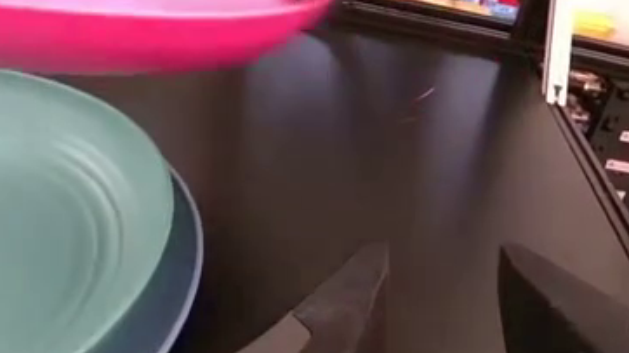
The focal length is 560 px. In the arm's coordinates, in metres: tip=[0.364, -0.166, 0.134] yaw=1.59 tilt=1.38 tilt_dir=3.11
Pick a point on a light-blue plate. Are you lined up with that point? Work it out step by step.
Light-blue plate: pixel (167, 282)
Where the gripper would land if it went straight down: below the picture
Gap right in the picture ≈ -0.079 m
Gap up in the picture ≈ 0.097 m
Picture right, in the arm's axes = (cos(yaw), sin(yaw)) = (cos(1.59), sin(1.59)) = (-0.019, 1.000)
Picture up, in the arm's axes = (-sin(yaw), cos(yaw)) = (-1.000, -0.019)
Move = gap right × picture right + gap up × picture up = -0.079 × (-0.019, 1.000) + 0.097 × (-1.000, -0.019) = (-0.095, -0.081) m
Goal = tip + move = (0.364, -0.166) + (-0.095, -0.081) = (0.269, -0.247) m
Length of the move = √((-0.095)² + (-0.081)²) = 0.125 m
Lined up (within 0.02 m)? 0.125 ≥ 0.02, so no
